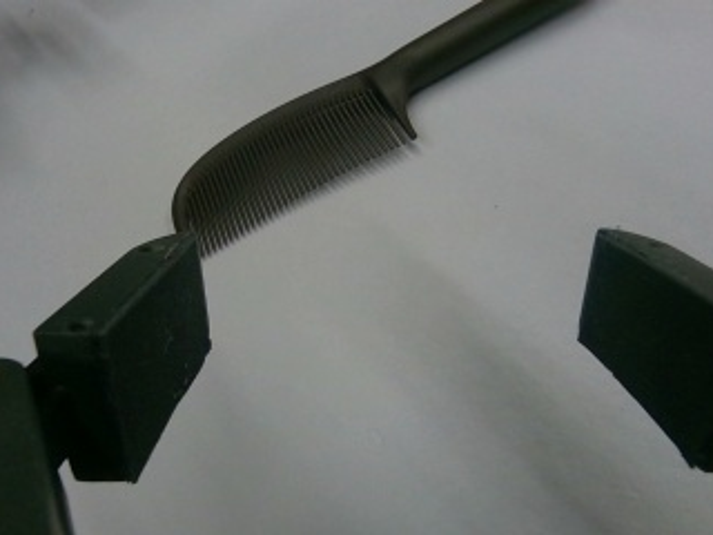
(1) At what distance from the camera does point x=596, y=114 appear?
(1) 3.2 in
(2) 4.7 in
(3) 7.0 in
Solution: 3
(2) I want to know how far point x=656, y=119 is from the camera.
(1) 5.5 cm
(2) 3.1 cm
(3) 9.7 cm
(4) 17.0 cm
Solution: 4
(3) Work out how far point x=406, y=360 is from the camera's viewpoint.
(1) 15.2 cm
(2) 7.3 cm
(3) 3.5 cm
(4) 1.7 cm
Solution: 1
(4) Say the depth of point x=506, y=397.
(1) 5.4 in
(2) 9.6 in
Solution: 1
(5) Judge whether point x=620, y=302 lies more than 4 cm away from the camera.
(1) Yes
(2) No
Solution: 1
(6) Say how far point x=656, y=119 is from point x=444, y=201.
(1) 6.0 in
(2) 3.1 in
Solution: 2
